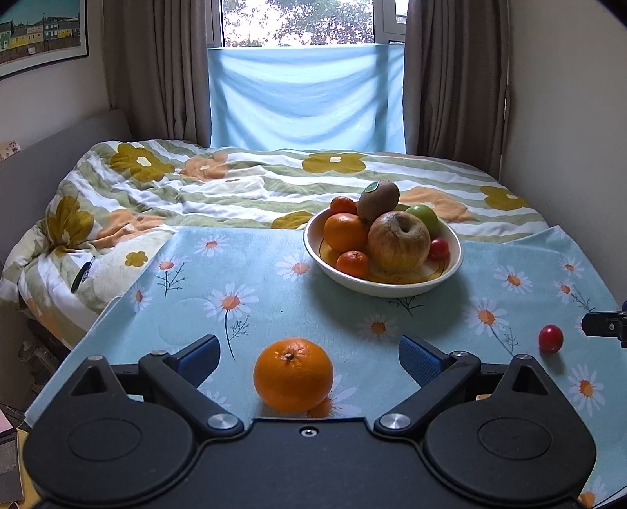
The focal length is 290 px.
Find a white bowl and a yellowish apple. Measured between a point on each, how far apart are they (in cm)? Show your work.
White bowl: pixel (450, 269), depth: about 28.7 cm
Yellowish apple: pixel (398, 243), depth: about 29.0 cm
Difference in the image plane: about 6.6 cm
Depth difference = 29.0 - 28.7 = 0.3 cm
Total distance = sqrt(difference in the image plane^2 + depth difference^2) = sqrt(6.6^2 + 0.3^2) = 6.6 cm
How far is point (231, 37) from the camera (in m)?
1.211
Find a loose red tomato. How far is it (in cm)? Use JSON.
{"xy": [549, 338], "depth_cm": 21.8}
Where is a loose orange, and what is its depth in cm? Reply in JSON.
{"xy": [293, 373], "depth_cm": 19.2}
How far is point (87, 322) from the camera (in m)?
0.586
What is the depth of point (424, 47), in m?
1.024
